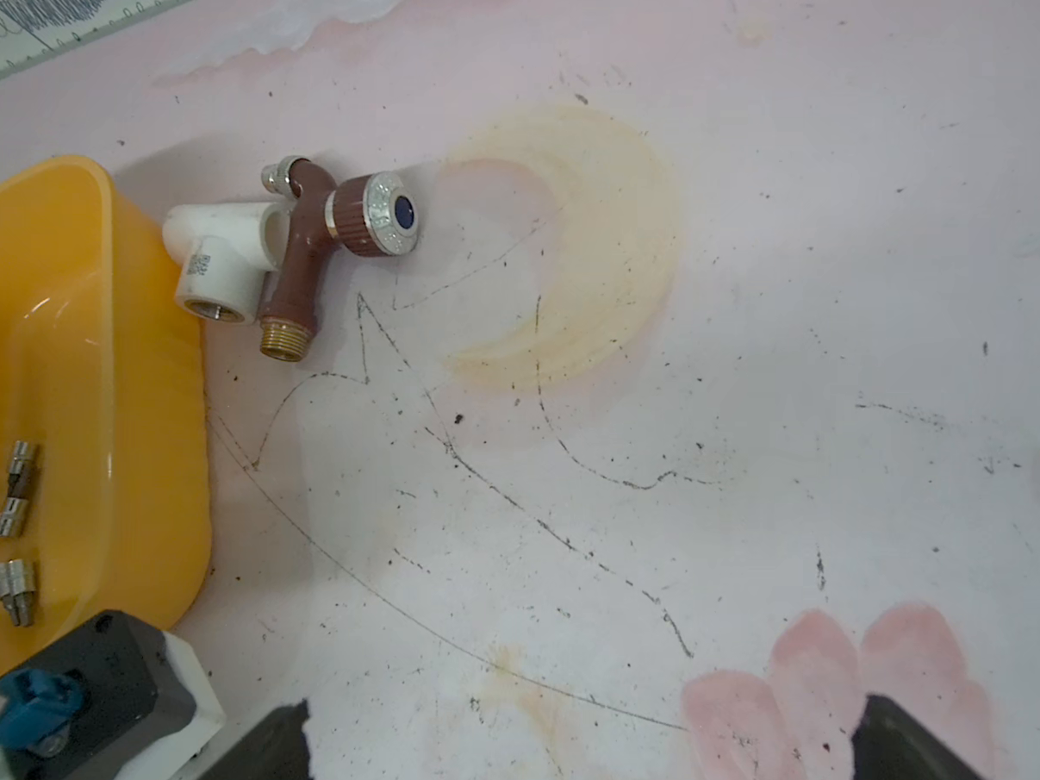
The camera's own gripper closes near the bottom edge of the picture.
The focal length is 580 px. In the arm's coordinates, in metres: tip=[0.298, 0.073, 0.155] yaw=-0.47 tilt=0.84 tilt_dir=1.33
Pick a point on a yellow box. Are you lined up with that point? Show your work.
Yellow box: pixel (28, 333)
Where the gripper would land if lowered vertically: (665, 672)
Offset right in the image ≈ -0.389 m
Offset up in the image ≈ 0.171 m
Image right, in the arm's axes = (cos(yaw), sin(yaw)) = (cos(-0.47), sin(-0.47)) = (0.892, -0.453)
Image up, in the arm's axes = (-sin(yaw), cos(yaw)) = (0.453, 0.892)
Move = offset right × image right + offset up × image up = -0.389 × (0.892, -0.453) + 0.171 × (0.453, 0.892) = (-0.270, 0.329) m
Goal = tip + move = (0.298, 0.073) + (-0.270, 0.329) = (0.028, 0.402) m
Length of the move = √((-0.270)² + 0.329²) = 0.426 m
Lined up (within 0.02 m)? 0.426 ≥ 0.02, so no
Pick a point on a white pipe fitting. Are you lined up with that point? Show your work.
White pipe fitting: pixel (223, 243)
Where the gripper would land if lowered vertically: (665, 672)
Offset right in the image ≈ -0.216 m
Offset up in the image ≈ 0.187 m
Image right, in the arm's axes = (cos(yaw), sin(yaw)) = (cos(-0.47), sin(-0.47)) = (0.892, -0.453)
Image up, in the arm's axes = (-sin(yaw), cos(yaw)) = (0.453, 0.892)
Move = offset right × image right + offset up × image up = -0.216 × (0.892, -0.453) + 0.187 × (0.453, 0.892) = (-0.108, 0.265) m
Goal = tip + move = (0.298, 0.073) + (-0.108, 0.265) = (0.190, 0.338) m
Length of the move = √((-0.108)² + 0.265²) = 0.286 m
Lined up (within 0.02 m)? 0.286 ≥ 0.02, so no
